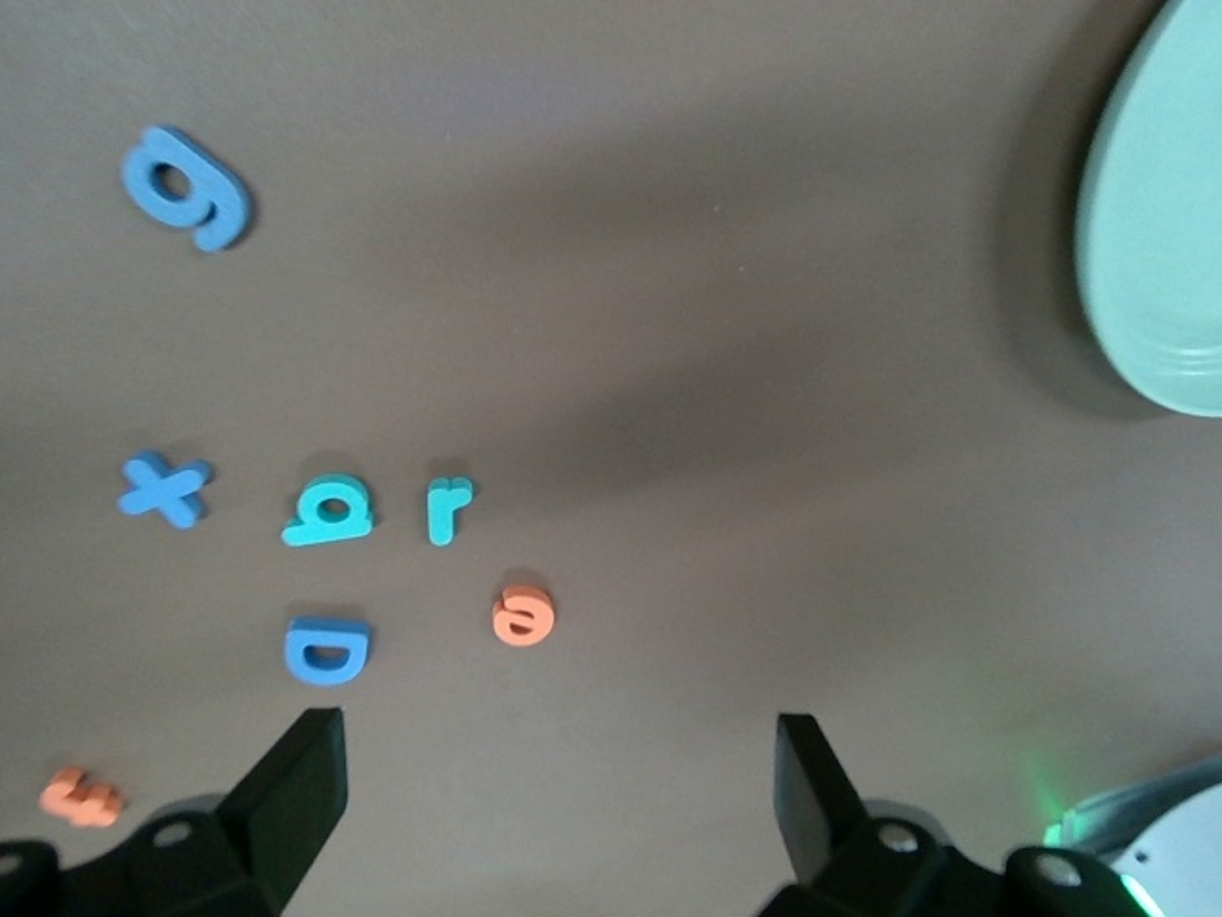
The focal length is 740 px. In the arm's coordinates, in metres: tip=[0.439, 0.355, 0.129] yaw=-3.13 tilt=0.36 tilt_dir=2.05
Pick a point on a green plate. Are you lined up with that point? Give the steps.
Green plate: pixel (1163, 249)
Where the gripper would land: (523, 468)
Gap right in the picture ≈ 0.254 m
Gap up in the picture ≈ 0.076 m
Picture right, in the arm's axes = (cos(yaw), sin(yaw)) = (cos(-3.13), sin(-3.13)) = (-1.000, -0.012)
Picture up, in the arm's axes = (-sin(yaw), cos(yaw)) = (0.012, -1.000)
Move = gap right × picture right + gap up × picture up = 0.254 × (-1.000, -0.012) + 0.076 × (0.012, -1.000) = (-0.253, -0.079) m
Target = tip + move = (0.439, 0.355) + (-0.253, -0.079) = (0.186, 0.276) m
Distance to move = √((-0.253)² + (-0.079)²) = 0.265 m
Lined up (within 0.02 m)? 0.265 ≥ 0.02, so no
